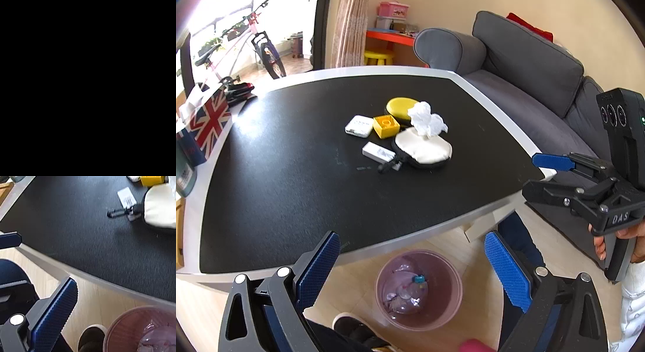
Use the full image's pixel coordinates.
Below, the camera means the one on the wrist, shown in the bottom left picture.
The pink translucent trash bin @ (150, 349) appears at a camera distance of 0.555 metres.
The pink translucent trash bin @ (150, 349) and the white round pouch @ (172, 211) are 0.485 metres apart.
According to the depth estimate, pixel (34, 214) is 0.376 metres from the camera.
